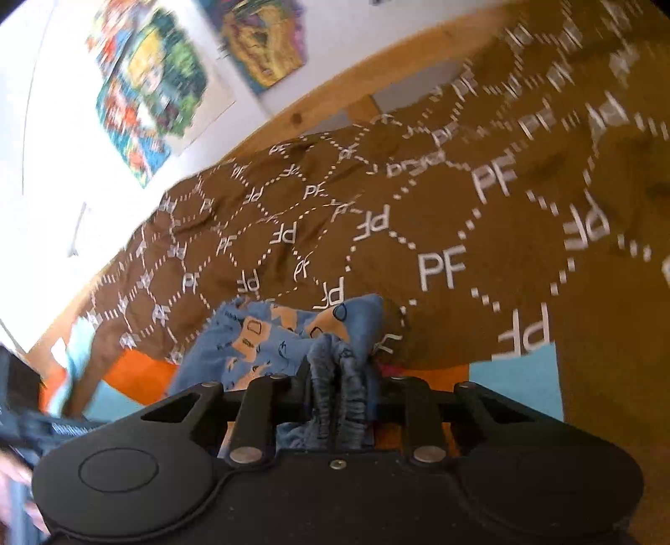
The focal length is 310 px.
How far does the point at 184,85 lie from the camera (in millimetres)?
541

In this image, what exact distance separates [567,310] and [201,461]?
0.535 ft

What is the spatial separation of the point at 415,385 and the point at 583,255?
0.127 metres

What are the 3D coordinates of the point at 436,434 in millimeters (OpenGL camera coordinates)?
(22, -33, -63)

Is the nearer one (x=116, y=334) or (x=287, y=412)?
(x=287, y=412)

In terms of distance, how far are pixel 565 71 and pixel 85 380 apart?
68.1cm

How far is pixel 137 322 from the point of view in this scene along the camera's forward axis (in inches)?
15.69

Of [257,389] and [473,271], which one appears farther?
[473,271]

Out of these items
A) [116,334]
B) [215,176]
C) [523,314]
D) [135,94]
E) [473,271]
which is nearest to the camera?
[523,314]

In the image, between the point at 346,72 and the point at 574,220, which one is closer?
the point at 574,220

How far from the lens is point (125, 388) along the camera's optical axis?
0.330 metres

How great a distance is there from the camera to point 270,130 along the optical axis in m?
0.503

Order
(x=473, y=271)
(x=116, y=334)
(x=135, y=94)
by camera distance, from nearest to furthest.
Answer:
(x=473, y=271)
(x=116, y=334)
(x=135, y=94)

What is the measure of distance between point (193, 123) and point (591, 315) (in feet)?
2.597

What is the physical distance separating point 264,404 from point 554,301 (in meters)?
0.147

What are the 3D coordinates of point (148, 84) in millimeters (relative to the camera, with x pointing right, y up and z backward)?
(-488, 521, -559)

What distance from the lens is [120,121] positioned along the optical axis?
2.187 ft

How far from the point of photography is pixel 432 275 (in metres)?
0.197

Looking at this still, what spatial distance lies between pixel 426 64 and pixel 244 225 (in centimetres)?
35.1

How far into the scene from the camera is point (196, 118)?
0.597 meters

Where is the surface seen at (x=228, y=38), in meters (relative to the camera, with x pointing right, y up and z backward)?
(-0.221, 0.497, -0.445)

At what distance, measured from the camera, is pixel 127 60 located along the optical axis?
1.690 ft

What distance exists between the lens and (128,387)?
331 millimetres
